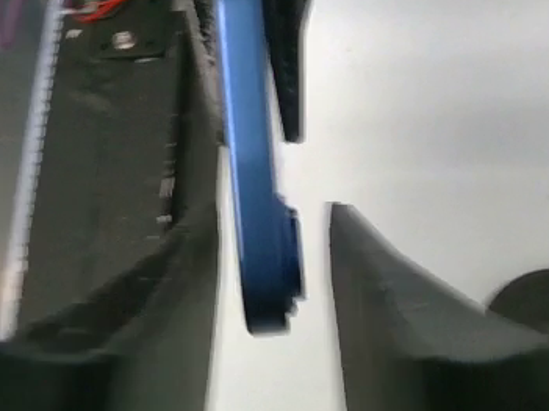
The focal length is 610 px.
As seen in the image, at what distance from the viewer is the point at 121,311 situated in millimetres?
84

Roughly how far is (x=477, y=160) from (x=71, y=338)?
0.385 meters

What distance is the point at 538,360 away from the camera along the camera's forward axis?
0.034m

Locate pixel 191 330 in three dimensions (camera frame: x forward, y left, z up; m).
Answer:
(0.095, 0.013, -0.019)

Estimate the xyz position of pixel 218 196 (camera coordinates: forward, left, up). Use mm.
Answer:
(464, 42, 8)

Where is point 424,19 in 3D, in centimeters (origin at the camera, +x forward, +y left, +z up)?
(44.6, -11.3, 13.9)

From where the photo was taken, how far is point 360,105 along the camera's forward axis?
0.446 meters

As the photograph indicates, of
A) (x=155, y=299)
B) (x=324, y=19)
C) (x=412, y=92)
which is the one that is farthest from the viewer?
(x=324, y=19)

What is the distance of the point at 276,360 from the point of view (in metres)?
0.427

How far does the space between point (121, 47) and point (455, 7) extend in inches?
10.57

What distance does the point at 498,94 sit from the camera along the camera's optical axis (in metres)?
0.423

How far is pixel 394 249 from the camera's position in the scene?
1.381ft

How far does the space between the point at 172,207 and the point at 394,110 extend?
0.594 ft

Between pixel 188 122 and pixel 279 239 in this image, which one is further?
pixel 188 122

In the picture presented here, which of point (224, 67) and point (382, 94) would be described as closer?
point (224, 67)

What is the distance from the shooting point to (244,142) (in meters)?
0.104

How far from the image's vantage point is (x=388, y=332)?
7.6 centimetres

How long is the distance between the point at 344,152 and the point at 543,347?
412 mm

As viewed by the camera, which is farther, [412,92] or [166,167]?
[166,167]

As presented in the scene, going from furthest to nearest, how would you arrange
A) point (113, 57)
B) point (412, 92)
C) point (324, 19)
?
point (113, 57) → point (324, 19) → point (412, 92)

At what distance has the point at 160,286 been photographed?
94 millimetres

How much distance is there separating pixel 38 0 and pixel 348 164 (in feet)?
1.060

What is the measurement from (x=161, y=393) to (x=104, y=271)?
16.18 inches
